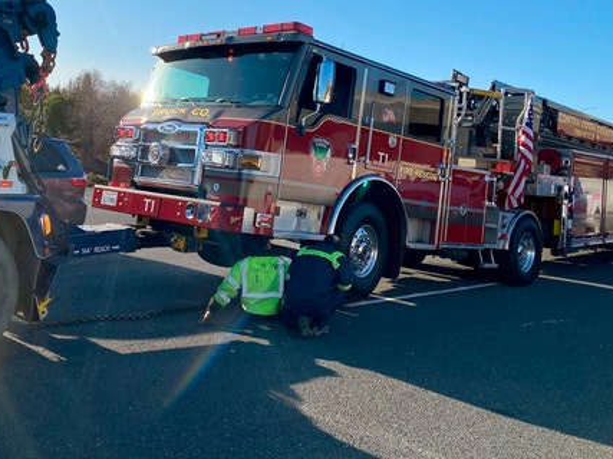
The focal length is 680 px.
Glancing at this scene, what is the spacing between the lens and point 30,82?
5.92 m

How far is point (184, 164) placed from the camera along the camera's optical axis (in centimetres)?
685

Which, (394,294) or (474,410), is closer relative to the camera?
(474,410)

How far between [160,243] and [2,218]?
266 cm

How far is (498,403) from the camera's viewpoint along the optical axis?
16.5 ft

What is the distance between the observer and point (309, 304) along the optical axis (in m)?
6.12

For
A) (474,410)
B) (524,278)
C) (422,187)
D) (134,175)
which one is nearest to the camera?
(474,410)

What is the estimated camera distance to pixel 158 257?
10066 millimetres

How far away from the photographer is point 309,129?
276 inches

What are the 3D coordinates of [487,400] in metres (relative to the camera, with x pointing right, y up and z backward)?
(1.30, -1.24, -5.05)

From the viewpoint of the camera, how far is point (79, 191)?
17.6ft

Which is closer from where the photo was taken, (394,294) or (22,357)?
(22,357)

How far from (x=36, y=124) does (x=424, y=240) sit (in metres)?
5.31

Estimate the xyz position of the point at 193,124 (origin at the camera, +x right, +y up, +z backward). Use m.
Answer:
(-1.15, 1.07, -6.87)

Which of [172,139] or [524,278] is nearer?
[172,139]

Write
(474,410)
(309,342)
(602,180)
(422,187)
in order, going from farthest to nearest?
(602,180), (422,187), (309,342), (474,410)

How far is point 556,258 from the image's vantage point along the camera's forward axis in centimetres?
1548

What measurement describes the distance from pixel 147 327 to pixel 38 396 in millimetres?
1898

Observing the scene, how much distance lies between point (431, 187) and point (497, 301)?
5.79 ft

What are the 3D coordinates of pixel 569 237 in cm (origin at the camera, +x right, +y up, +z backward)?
(463, -14, -1248)

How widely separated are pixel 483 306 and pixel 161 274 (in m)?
4.10

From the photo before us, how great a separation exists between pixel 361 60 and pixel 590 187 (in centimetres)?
748

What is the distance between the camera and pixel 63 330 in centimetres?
562
